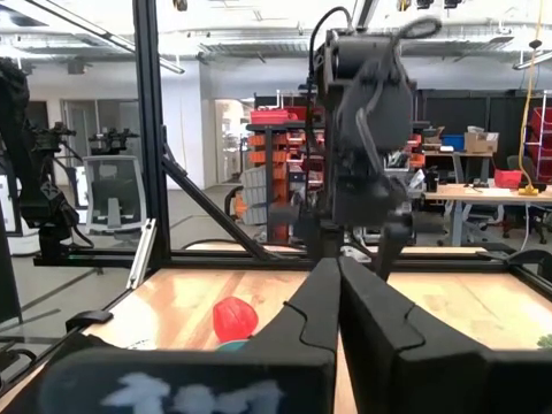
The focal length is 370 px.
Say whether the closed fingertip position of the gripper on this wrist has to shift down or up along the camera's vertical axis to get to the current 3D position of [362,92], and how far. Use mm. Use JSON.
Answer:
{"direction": "up", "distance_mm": 113}

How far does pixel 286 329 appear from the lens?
0.063 meters

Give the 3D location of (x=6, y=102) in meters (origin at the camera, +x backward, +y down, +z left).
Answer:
(-0.675, -0.181, 0.468)

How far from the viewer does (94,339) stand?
0.442m

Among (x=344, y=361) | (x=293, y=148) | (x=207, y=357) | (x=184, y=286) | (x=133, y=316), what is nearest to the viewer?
(x=207, y=357)

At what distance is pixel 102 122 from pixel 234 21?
6.711 feet

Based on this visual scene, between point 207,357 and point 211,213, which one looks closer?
point 207,357

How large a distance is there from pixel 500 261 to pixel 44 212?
0.920 m

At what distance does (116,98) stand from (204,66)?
1152mm

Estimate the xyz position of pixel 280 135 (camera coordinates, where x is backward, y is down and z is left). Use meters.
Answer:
(-2.574, -0.495, -0.033)

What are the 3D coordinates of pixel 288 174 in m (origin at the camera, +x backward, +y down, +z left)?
(-2.626, -0.231, -0.090)

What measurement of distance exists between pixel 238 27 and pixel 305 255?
426.0 cm

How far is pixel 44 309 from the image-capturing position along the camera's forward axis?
2.433 m

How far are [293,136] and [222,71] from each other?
263.3 cm

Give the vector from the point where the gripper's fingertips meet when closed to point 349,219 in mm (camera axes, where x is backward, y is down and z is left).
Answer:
(-232, -8, -50)

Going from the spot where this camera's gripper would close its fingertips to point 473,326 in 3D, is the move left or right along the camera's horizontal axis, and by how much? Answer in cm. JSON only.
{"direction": "right", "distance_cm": 26.2}

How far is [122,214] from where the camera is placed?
10.099ft

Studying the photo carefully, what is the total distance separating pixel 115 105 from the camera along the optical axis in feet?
15.585

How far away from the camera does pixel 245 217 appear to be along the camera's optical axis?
2918 millimetres

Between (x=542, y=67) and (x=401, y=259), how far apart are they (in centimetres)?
487.2

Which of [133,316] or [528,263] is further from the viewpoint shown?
[528,263]

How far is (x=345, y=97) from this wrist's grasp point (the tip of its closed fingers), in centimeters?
23.1

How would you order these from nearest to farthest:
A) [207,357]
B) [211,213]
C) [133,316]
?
[207,357] → [133,316] → [211,213]

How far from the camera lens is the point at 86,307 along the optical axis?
2.447 metres

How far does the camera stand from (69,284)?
2.803 meters

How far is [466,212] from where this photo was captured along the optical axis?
278.0cm

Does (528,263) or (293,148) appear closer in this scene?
(528,263)
